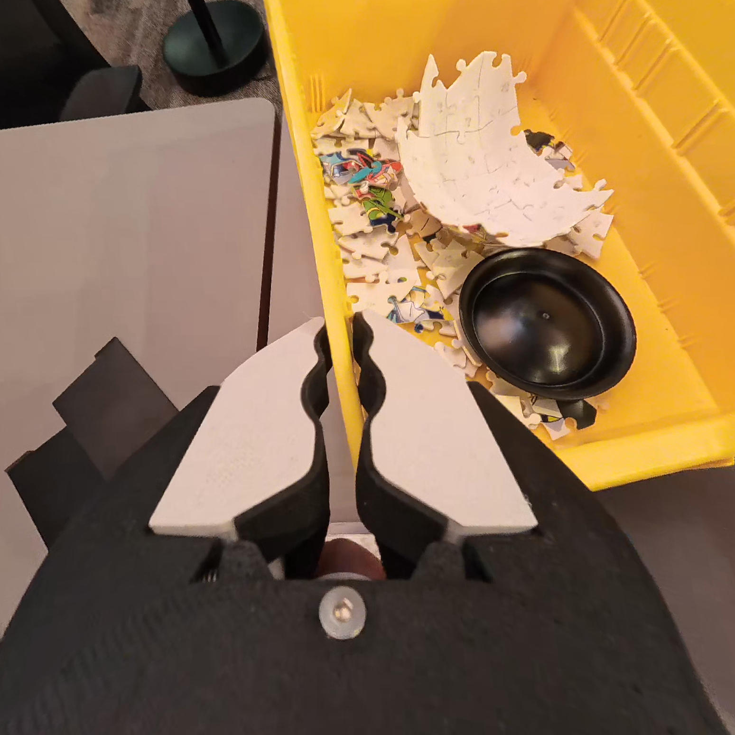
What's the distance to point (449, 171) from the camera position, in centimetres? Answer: 24 cm
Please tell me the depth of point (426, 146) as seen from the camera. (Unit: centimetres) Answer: 23 cm
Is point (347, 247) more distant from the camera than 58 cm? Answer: no
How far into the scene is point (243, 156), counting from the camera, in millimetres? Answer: 355 mm
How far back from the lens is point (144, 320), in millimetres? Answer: 320 mm
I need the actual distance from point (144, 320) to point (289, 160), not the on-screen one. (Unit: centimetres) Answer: 20 cm
